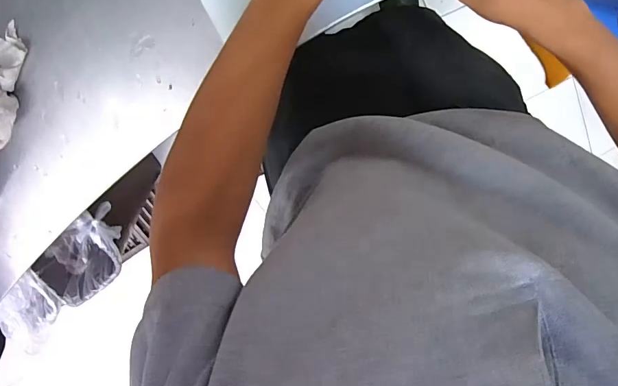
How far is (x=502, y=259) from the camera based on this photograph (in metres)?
0.172

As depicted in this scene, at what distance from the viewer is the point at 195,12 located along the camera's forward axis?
0.387 m

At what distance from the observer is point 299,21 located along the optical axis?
0.303 meters

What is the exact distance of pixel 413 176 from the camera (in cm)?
26.4

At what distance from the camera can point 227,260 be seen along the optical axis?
319mm

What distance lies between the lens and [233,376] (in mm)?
198

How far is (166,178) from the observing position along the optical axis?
0.984 ft

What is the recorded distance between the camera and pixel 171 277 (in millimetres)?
270

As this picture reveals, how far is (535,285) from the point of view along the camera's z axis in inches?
6.44
